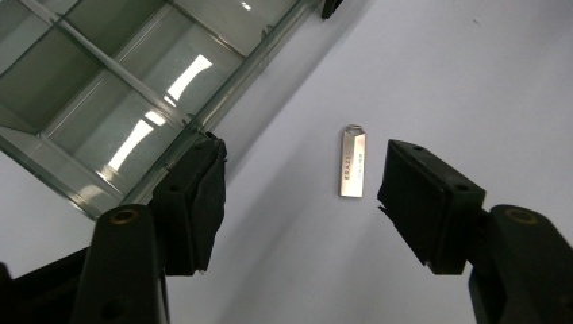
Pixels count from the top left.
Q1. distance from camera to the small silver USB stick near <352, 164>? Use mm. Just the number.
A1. 157

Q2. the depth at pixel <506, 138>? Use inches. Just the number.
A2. 6.8

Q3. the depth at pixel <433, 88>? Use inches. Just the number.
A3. 6.7

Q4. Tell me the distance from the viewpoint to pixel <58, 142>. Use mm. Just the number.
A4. 143

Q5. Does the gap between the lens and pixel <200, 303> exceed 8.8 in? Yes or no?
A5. No

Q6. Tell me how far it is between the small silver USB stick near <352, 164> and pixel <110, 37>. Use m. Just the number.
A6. 0.135

